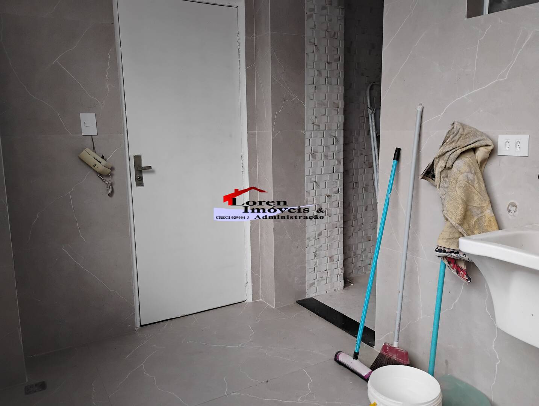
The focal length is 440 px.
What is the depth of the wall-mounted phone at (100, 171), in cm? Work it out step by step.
Edges: (82, 151), (113, 192)
Actual size parallel to the image plane ≈ 28.7 cm
Apparent size = sqrt((113 - 82)^2 + (192 - 151)^2) = 51 px
Depth = focal length * actual size / apparent size = 440 * 28.7 / 51 = 247.6 cm
